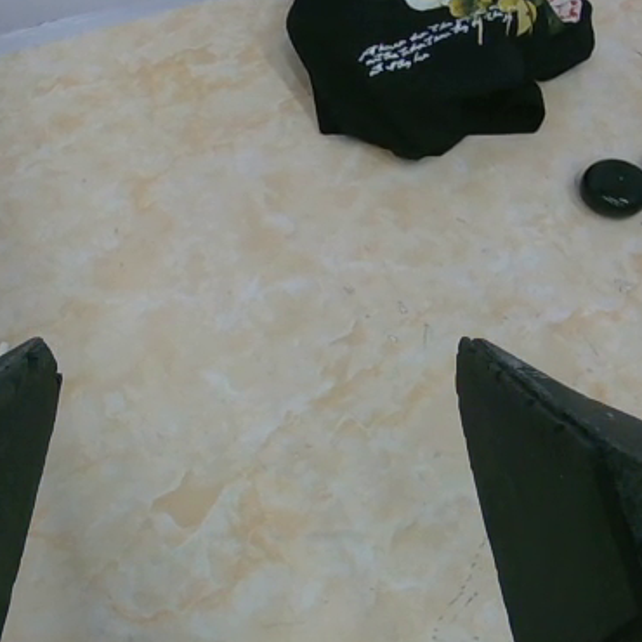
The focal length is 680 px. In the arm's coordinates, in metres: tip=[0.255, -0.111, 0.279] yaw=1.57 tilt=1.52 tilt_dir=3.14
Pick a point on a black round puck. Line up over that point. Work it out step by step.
Black round puck: at (616, 189)
Where the gripper would land: (283, 605)
Offset right in the picture: about 0.247 m
Offset up in the picture: about 0.267 m
Picture right, in the arm's axes = (cos(yaw), sin(yaw)) = (cos(1.57), sin(1.57)) = (0.001, 1.000)
Picture up, in the arm's axes = (-sin(yaw), cos(yaw)) = (-1.000, 0.001)
Move = offset right * picture right + offset up * picture up = 0.247 * (0.001, 1.000) + 0.267 * (-1.000, 0.001) = (-0.267, 0.247) m
Target = tip + move = (0.255, -0.111) + (-0.267, 0.247) = (-0.012, 0.136) m
Length of the move = sqrt((-0.267)^2 + 0.247^2) = 0.364 m
Lined up already (within 0.02 m)? 0.364 >= 0.02, so no
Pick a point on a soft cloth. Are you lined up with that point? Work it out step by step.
Soft cloth: at (431, 21)
Where the gripper would land: (283, 605)
Offset right in the picture: about 0.124 m
Offset up in the picture: about 0.393 m
Picture right, in the arm's axes = (cos(yaw), sin(yaw)) = (cos(1.57), sin(1.57)) = (0.001, 1.000)
Picture up, in the arm's axes = (-sin(yaw), cos(yaw)) = (-1.000, 0.001)
Move = offset right * picture right + offset up * picture up = 0.124 * (0.001, 1.000) + 0.393 * (-1.000, 0.001) = (-0.393, 0.124) m
Target = tip + move = (0.255, -0.111) + (-0.393, 0.124) = (-0.138, 0.013) m
Length of the move = sqrt((-0.393)^2 + 0.124^2) = 0.412 m
Lined up (within 0.02 m)? 0.412 >= 0.02, so no
